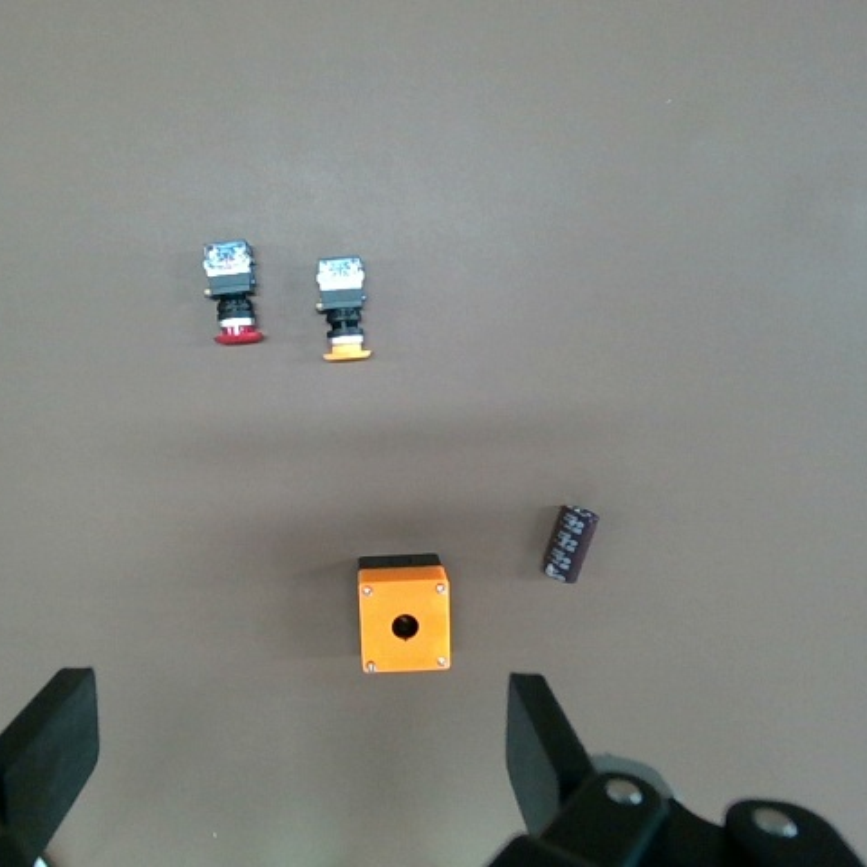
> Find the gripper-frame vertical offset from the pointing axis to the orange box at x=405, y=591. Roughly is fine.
110 mm down
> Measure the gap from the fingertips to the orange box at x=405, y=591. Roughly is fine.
approximately 406 mm
